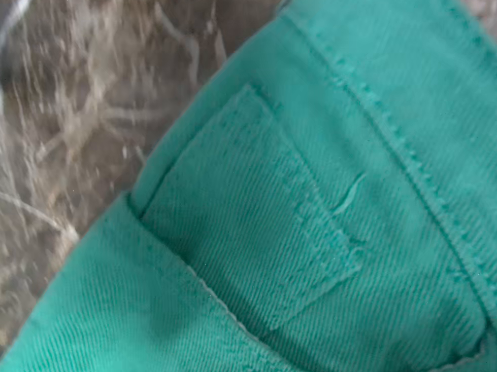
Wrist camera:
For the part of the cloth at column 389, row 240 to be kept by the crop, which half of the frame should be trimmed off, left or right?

Left

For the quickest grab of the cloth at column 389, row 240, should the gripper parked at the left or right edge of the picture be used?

Right

